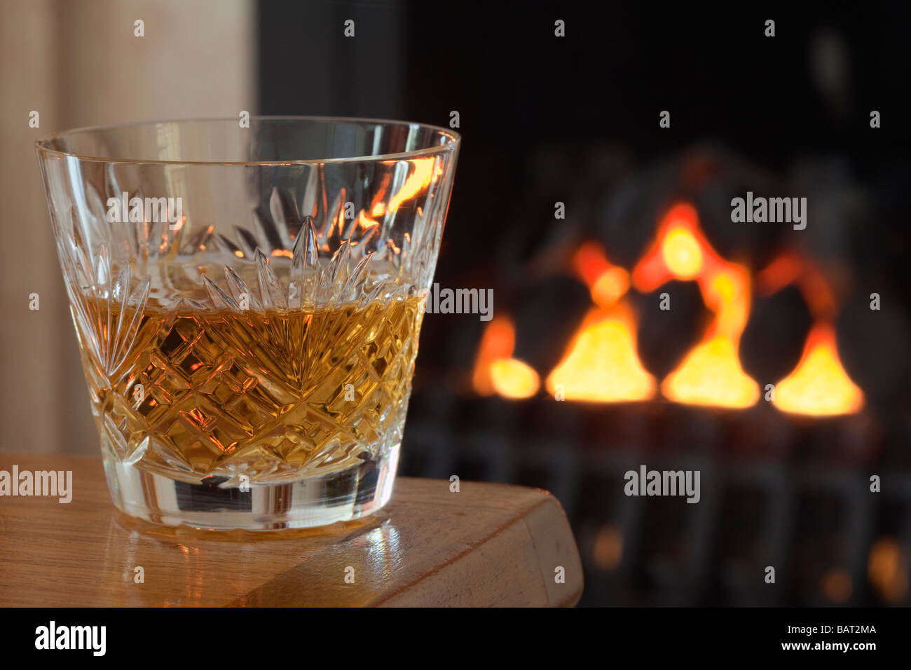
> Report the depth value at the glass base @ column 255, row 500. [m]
Maybe 0.360 m.
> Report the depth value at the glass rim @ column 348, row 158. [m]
Maybe 0.356 m.
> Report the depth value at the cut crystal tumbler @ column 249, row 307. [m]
Maybe 0.359 m.
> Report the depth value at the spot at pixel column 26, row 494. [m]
Maybe 0.383 m.
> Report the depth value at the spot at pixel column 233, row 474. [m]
Maybe 0.360 m.
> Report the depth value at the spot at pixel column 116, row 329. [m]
Maybe 0.368 m.
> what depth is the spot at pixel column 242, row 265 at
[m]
I'd estimate 0.372 m.
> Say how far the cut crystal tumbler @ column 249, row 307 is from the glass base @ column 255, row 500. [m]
Looks like 0.040 m.
